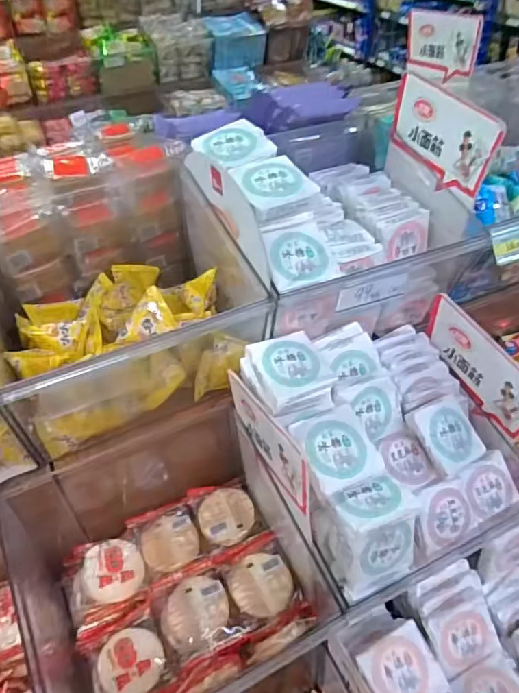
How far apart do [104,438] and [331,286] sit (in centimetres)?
33.7

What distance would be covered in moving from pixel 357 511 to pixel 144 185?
0.524 meters

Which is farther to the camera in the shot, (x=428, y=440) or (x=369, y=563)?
(x=428, y=440)

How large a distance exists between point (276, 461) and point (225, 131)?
0.418 meters

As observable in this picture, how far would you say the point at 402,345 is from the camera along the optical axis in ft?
2.384

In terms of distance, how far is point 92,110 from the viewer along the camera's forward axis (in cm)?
228.9

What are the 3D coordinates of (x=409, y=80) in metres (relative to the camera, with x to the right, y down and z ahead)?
(0.204, -0.363, 0.699)

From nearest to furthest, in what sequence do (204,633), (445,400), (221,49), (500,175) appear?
(204,633) → (445,400) → (500,175) → (221,49)

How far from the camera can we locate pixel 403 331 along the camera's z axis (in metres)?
0.744

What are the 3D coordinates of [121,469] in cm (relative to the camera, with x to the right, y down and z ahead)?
(-20.9, 18.6, 75.9)

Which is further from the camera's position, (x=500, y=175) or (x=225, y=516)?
(x=500, y=175)

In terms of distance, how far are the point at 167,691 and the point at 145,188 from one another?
0.640 meters

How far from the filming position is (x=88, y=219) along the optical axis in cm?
73.0

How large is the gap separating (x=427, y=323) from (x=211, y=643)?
0.513 m

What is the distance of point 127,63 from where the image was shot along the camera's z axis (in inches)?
89.75

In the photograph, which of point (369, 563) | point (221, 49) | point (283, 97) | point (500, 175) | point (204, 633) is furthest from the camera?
point (221, 49)

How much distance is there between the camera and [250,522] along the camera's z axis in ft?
2.282

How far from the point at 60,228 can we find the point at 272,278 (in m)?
0.334

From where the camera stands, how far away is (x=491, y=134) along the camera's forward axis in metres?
0.609

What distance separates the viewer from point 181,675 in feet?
1.857

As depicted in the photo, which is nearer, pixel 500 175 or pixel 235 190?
pixel 235 190

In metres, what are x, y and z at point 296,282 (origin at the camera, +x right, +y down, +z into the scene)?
(0.041, -0.072, 0.569)
